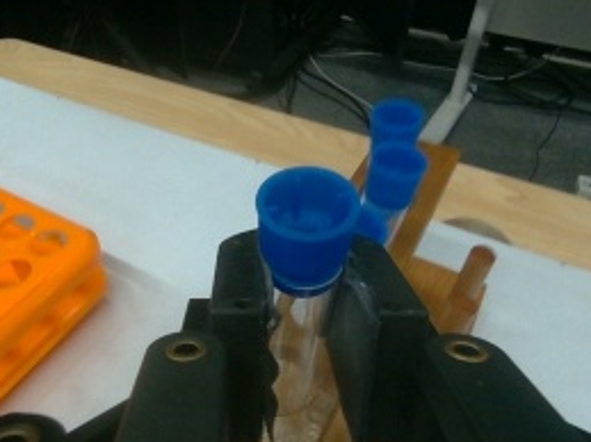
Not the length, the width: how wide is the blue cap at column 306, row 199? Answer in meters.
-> 0.013 meters
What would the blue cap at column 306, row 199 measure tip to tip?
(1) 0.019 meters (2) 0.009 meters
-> 1
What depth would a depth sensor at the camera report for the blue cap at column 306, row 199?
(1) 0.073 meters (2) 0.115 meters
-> 1
